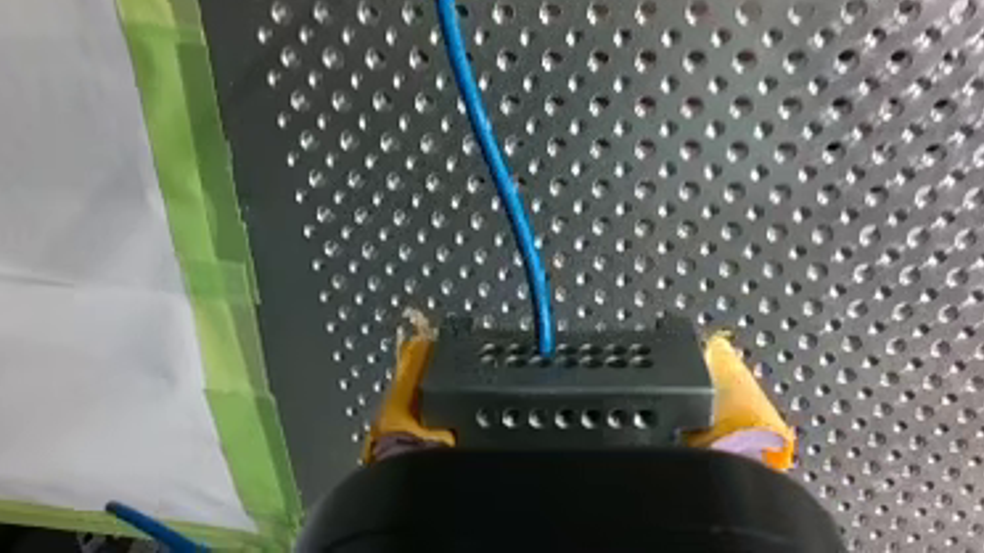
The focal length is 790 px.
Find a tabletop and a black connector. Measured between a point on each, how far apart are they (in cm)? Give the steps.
Tabletop: pixel (847, 183), depth ≈ 34.8 cm
Black connector: pixel (572, 416), depth ≈ 11.0 cm
Gap across the image ≈ 13.7 cm
Depth gap = 34.8 - 11.0 = 23.8 cm
Total distance = sqrt(gap across the image^2 + depth gap^2) = sqrt(13.7^2 + 23.8^2) = 27.5 cm
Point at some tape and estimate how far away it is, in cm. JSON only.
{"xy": [189, 183], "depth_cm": 40.5}
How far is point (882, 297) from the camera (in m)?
0.37
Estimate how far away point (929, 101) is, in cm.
32.5
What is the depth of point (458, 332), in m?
0.12
